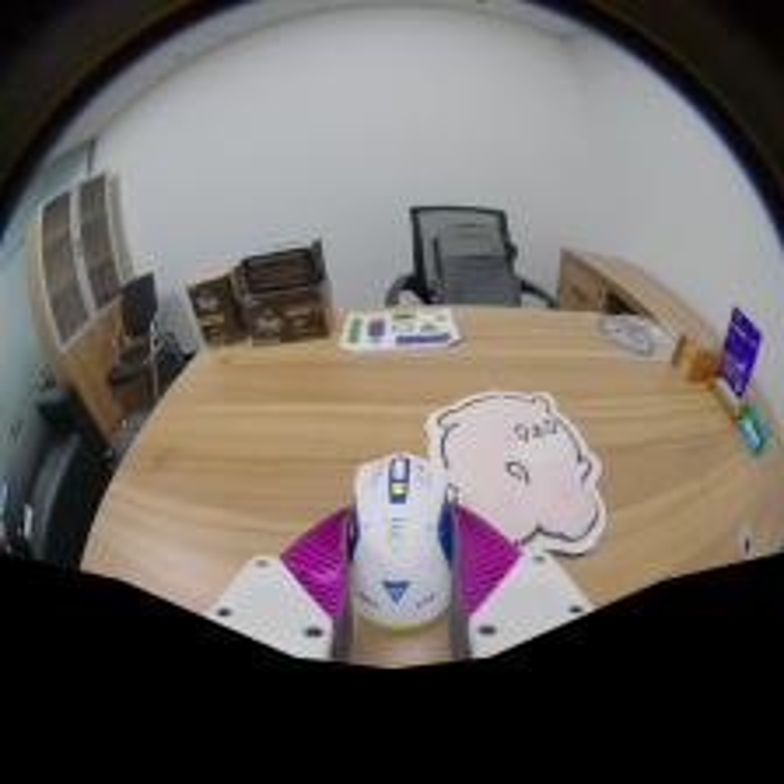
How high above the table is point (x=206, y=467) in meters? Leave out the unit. 0.00
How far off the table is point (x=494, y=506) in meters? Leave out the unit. 0.02
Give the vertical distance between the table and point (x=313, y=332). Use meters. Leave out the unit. 0.02
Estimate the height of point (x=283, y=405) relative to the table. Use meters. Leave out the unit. 0.00
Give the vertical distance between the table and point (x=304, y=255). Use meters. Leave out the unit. 0.16
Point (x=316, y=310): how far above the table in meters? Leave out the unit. 0.06
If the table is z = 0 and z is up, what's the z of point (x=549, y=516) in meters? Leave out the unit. 0.02
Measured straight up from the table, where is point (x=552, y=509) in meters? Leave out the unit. 0.02
